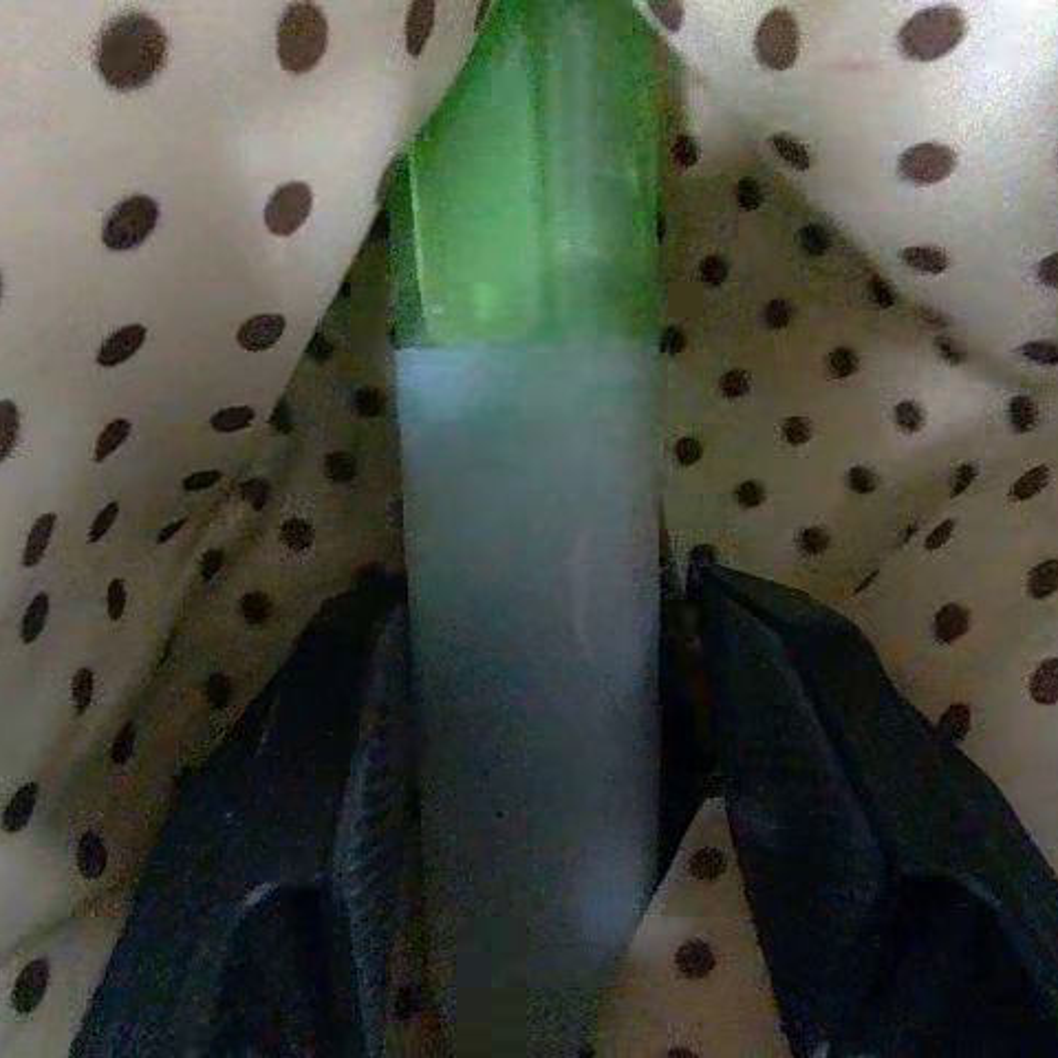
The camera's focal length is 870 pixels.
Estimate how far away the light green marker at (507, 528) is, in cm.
8.8
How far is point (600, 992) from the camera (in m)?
0.088
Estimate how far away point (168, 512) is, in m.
0.087
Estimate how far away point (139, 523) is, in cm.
8.3
